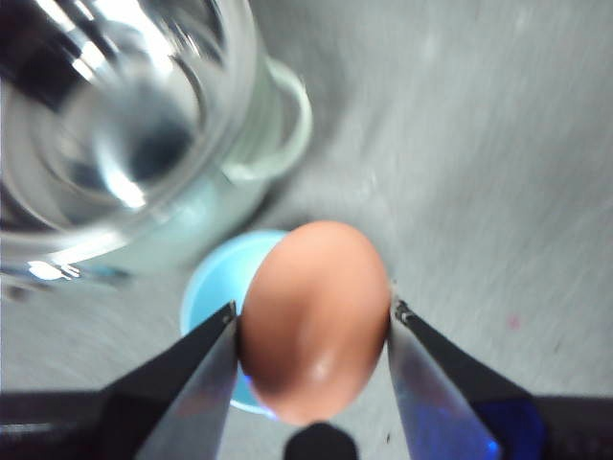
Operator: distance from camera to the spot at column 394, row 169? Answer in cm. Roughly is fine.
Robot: Approx. 37 centimetres
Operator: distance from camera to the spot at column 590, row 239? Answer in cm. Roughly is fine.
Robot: Approx. 35 centimetres
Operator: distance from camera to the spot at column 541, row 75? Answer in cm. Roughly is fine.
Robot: Approx. 37 centimetres
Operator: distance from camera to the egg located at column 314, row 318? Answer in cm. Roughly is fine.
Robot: Approx. 11 centimetres
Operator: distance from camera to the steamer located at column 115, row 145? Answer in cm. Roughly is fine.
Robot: Approx. 35 centimetres
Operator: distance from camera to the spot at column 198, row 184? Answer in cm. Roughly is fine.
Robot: Approx. 23 centimetres
